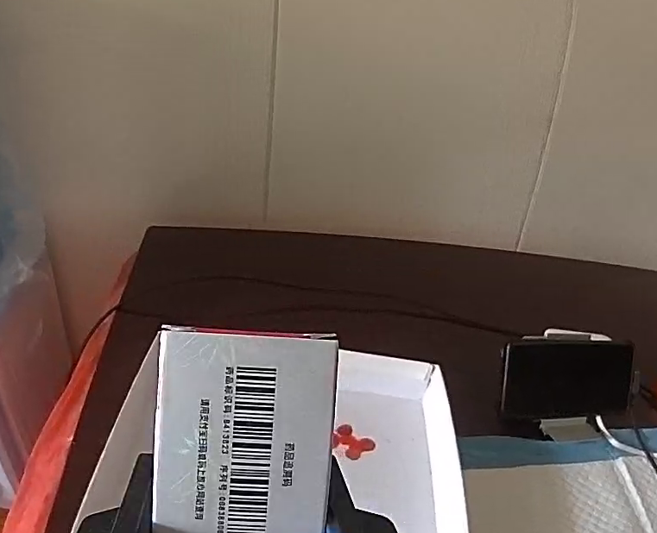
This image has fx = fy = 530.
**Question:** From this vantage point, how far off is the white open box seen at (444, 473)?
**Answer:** About 371 mm.

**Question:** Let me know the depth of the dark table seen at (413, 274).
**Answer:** About 655 mm.

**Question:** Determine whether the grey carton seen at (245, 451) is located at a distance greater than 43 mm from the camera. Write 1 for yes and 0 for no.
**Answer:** 1

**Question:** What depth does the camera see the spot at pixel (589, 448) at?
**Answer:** About 434 mm.

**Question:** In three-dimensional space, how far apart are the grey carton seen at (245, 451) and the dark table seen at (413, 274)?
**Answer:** About 581 mm.

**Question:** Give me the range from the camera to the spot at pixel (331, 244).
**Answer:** About 692 mm.

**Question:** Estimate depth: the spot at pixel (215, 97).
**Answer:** About 644 mm.

